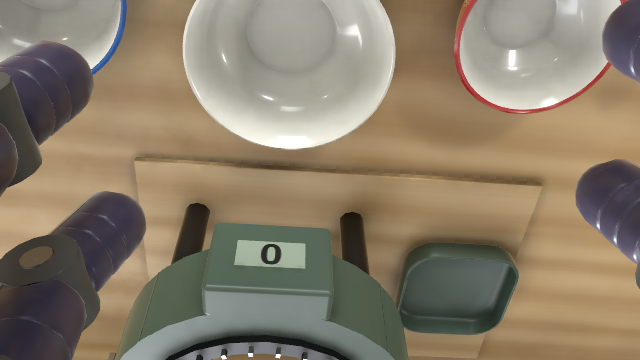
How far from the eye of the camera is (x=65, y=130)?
1.693 ft

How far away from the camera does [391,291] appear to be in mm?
631

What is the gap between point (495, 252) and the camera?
578 millimetres

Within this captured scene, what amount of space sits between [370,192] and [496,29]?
183 mm

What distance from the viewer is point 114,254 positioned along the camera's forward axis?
0.154m

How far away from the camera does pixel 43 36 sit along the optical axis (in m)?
0.446

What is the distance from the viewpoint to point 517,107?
448mm

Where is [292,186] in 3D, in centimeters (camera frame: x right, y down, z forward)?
(-2.6, 0.6, 54.6)

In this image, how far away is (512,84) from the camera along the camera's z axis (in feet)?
1.524

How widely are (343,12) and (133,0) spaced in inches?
6.34

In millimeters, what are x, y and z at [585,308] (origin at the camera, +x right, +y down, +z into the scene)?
(301, 146, 663)

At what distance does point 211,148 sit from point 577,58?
0.313m

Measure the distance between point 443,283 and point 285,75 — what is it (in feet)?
0.949

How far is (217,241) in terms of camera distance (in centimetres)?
42.9

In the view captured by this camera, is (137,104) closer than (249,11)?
No

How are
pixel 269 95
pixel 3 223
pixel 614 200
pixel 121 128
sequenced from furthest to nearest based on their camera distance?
1. pixel 3 223
2. pixel 121 128
3. pixel 269 95
4. pixel 614 200

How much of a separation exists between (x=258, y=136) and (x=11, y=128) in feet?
1.113

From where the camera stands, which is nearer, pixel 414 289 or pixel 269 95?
pixel 269 95

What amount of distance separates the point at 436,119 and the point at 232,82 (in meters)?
0.180

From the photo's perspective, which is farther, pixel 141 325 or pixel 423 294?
pixel 423 294

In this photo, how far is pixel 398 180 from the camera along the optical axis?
0.543 m

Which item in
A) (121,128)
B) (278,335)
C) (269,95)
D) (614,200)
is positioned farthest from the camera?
(121,128)

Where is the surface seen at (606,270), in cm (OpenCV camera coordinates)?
(30.7, 9.7, 62.8)
